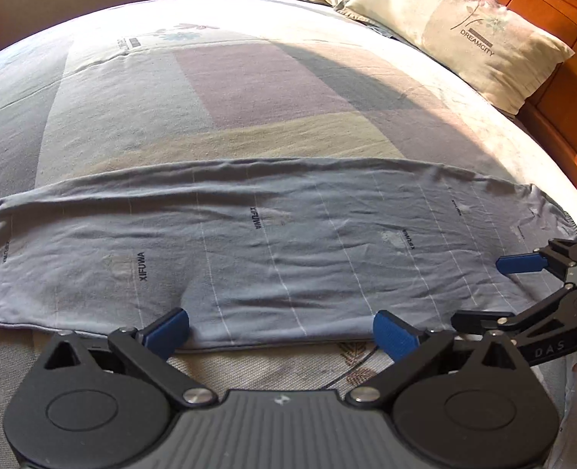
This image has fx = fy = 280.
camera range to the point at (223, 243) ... 17.9 cm
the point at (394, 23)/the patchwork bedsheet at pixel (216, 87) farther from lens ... the point at (394, 23)
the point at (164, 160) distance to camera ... 20.6 cm
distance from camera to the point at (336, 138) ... 26.9 cm
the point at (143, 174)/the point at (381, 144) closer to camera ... the point at (143, 174)
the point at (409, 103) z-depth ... 37.0 cm
